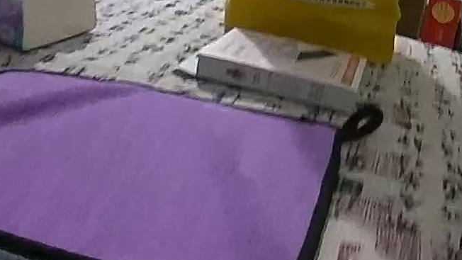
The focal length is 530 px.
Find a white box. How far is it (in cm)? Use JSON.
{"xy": [285, 67], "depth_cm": 40.4}
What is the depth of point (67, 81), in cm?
39.3
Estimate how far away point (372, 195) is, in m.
0.299
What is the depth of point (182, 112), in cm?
36.0
